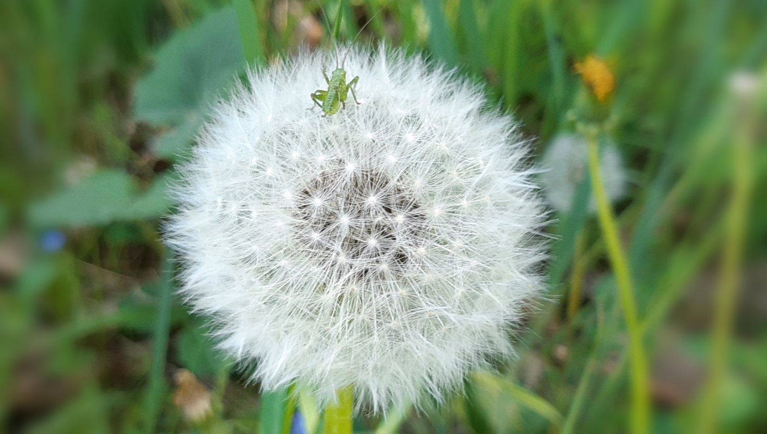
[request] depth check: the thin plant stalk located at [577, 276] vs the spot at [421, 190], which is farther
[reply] The thin plant stalk located at [577, 276].
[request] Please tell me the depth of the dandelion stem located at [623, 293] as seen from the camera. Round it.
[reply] About 15 cm.
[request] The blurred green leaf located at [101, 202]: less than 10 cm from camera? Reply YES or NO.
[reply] NO.
